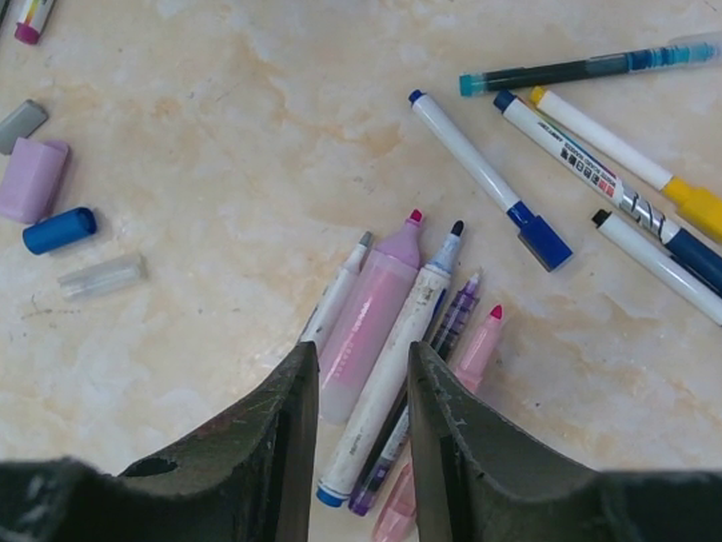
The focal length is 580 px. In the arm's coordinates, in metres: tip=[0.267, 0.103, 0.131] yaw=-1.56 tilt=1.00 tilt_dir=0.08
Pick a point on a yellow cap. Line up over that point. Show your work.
Yellow cap: pixel (714, 218)
Going straight down, the gripper lands at: (392, 353)
Gap right in the image ≈ 0.140 m
Gap up in the image ≈ 0.057 m
Image right, in the arm's axes = (cos(yaw), sin(yaw)) = (cos(-1.56), sin(-1.56)) = (0.011, -1.000)
Image up, in the arm's axes = (-sin(yaw), cos(yaw)) = (1.000, 0.011)
Move = gap right × image right + gap up × image up = 0.140 × (0.011, -1.000) + 0.057 × (1.000, 0.011) = (0.059, -0.139) m
Goal = tip + move = (0.267, 0.103) + (0.059, -0.139) = (0.326, -0.036) m
Distance to move = √(0.059² + (-0.139)²) = 0.151 m
Lined up before moving (within 0.02 m)? 0.151 ≥ 0.02, so no
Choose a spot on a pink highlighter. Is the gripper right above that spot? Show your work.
Pink highlighter: pixel (381, 291)
Going straight down, the gripper lands at: (392, 353)
Gap right in the image ≈ -0.005 m
Gap up in the image ≈ 0.027 m
Image right, in the arm's axes = (cos(yaw), sin(yaw)) = (cos(-1.56), sin(-1.56)) = (0.011, -1.000)
Image up, in the arm's axes = (-sin(yaw), cos(yaw)) = (1.000, 0.011)
Move = gap right × image right + gap up × image up = -0.005 × (0.011, -1.000) + 0.027 × (1.000, 0.011) = (0.027, 0.005) m
Goal = tip + move = (0.267, 0.103) + (0.027, 0.005) = (0.294, 0.108) m
Distance to move = √(0.027² + 0.005²) = 0.027 m
Lined up (within 0.02 m)? 0.027 ≥ 0.02, so no
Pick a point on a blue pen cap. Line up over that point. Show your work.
Blue pen cap: pixel (70, 226)
Going straight down, the gripper lands at: (392, 353)
Gap right in the image ≈ -0.156 m
Gap up in the image ≈ 0.059 m
Image right, in the arm's axes = (cos(yaw), sin(yaw)) = (cos(-1.56), sin(-1.56)) = (0.011, -1.000)
Image up, in the arm's axes = (-sin(yaw), cos(yaw)) = (1.000, 0.011)
Move = gap right × image right + gap up × image up = -0.156 × (0.011, -1.000) + 0.059 × (1.000, 0.011) = (0.057, 0.157) m
Goal = tip + move = (0.267, 0.103) + (0.057, 0.157) = (0.324, 0.260) m
Distance to move = √(0.057² + 0.157²) = 0.167 m
Lined up before moving (within 0.02 m)? 0.167 ≥ 0.02, so no
